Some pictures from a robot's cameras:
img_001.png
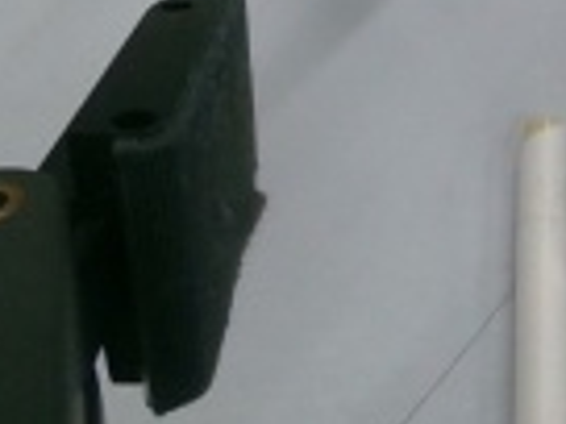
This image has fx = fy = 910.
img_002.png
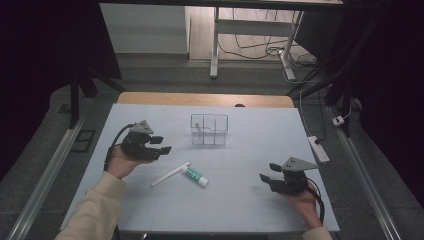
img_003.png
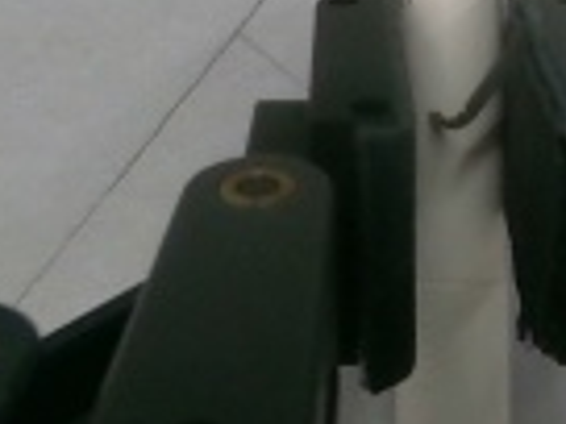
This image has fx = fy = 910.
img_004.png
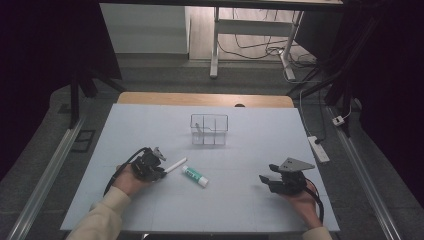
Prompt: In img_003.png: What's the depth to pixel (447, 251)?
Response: 3.8 inches

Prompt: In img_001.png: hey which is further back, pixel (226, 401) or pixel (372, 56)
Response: pixel (372, 56)

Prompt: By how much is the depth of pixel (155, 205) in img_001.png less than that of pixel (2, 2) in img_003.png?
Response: 1.1 inches

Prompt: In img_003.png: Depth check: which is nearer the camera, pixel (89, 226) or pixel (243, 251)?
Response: pixel (243, 251)

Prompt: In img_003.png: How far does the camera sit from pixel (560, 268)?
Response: 3.2 inches

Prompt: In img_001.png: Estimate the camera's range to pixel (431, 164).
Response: 8.8 inches

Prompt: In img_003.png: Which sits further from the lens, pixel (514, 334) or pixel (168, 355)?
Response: pixel (514, 334)

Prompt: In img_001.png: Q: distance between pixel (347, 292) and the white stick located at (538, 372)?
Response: 1.8 inches

